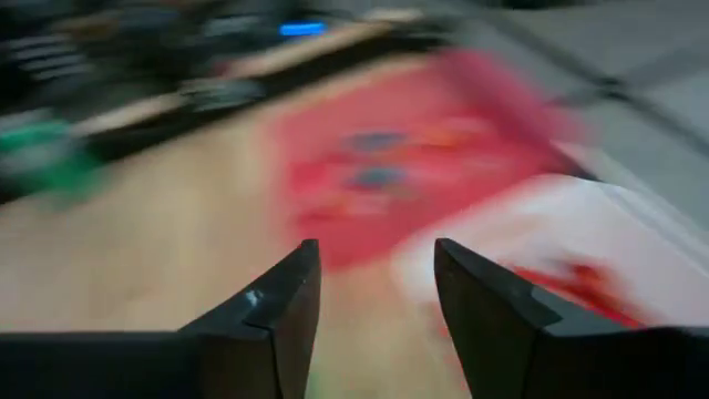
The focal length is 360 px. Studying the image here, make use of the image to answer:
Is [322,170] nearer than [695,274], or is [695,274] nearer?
[695,274]

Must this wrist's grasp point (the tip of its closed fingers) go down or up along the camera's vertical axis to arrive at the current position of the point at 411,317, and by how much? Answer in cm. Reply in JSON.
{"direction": "down", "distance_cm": 7.5}

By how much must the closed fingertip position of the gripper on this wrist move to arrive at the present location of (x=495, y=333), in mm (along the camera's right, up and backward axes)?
(18, -9, 37)

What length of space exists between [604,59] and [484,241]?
2.150 metres

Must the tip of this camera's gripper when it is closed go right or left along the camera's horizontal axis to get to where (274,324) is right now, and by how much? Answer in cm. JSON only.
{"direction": "left", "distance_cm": 2.4}

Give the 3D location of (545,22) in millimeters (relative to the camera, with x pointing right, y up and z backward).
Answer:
(1223, 1107, -2261)

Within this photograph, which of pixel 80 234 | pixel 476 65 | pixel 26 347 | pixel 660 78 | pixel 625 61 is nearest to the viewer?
pixel 26 347

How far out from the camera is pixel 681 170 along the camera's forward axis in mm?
1338

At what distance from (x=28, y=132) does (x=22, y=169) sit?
2.19 inches

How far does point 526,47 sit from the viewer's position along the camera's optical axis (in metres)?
2.124

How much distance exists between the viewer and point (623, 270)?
0.771 feet

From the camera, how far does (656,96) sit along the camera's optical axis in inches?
63.52

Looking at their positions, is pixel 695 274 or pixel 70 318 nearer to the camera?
pixel 695 274

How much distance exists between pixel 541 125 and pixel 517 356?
11.79 inches

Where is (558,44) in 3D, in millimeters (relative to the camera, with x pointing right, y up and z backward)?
(1190, 881, -2059)

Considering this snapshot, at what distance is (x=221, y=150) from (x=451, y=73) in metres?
0.320

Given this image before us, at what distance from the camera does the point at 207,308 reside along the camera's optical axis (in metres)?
0.328

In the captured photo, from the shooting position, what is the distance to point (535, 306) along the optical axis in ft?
0.215

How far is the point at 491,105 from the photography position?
0.381 m

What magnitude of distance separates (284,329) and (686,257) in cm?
28.5

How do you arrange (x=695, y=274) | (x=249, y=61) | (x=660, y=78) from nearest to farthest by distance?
(x=695, y=274) → (x=249, y=61) → (x=660, y=78)

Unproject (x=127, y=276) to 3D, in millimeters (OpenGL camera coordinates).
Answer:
(-238, -83, -379)

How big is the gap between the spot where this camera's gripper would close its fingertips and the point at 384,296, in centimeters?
19.9

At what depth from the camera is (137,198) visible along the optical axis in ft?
1.541

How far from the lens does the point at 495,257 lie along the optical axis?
0.274 metres

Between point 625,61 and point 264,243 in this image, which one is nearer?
point 264,243

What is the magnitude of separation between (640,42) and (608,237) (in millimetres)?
2315
